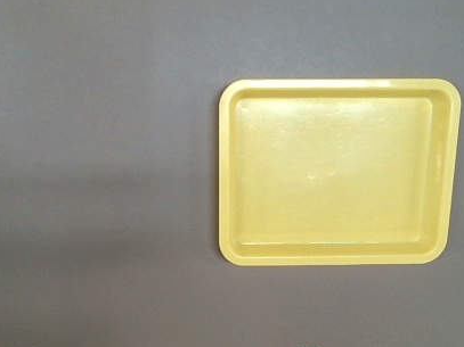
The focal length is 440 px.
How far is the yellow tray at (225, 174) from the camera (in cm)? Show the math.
True size ≈ 33.9 cm
Edge pixels: (218, 172), (454, 172)
Size in pixels = 454 - 218 = 236 px
Distance = focal length × true size / size in pixels = 440 × 33.9 / 236 = 63.2 cm
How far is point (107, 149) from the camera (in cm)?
63.8
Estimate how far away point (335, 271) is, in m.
0.675
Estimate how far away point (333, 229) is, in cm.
66.4
